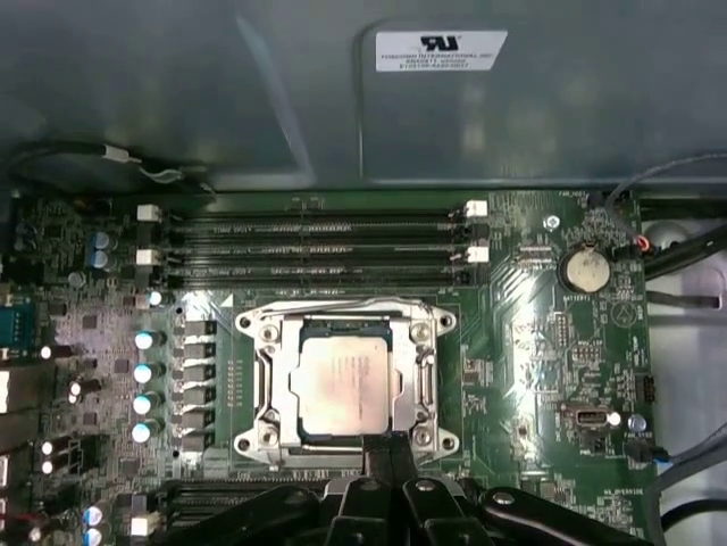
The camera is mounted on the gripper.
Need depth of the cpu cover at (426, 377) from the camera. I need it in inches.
8.0 inches from the camera.

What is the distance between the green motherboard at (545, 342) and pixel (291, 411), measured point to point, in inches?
That's roughly 4.8 inches.

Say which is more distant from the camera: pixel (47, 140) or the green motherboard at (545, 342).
I think the green motherboard at (545, 342).

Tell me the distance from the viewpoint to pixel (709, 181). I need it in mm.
It's roughly 211 millimeters from the lens.

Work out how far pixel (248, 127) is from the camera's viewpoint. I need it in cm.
I'd say 15.5 centimeters.

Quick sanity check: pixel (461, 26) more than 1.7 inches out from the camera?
Yep

